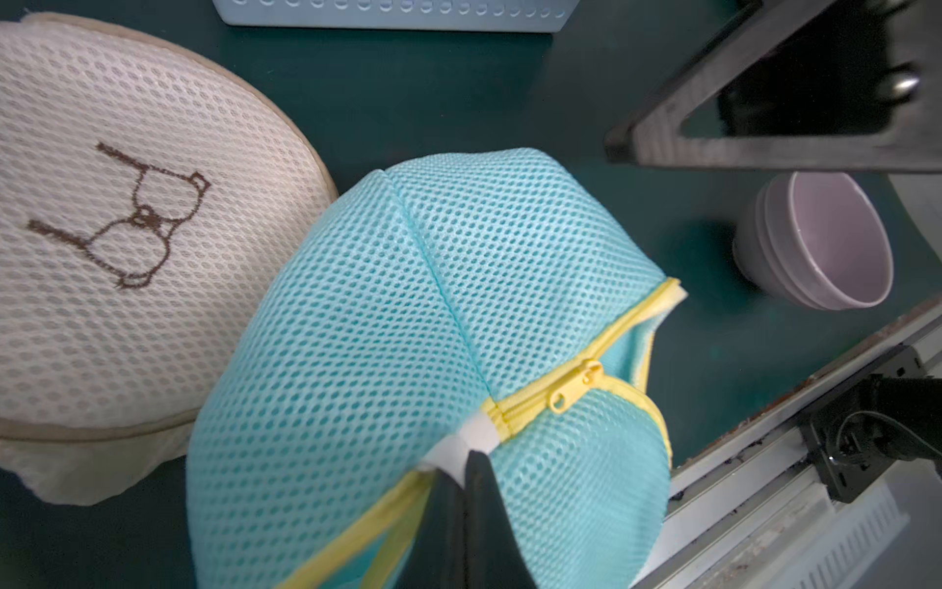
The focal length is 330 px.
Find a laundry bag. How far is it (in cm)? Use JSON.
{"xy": [168, 191], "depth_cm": 13.9}
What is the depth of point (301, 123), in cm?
21.4
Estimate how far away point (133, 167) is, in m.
0.134
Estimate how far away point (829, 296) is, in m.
0.239
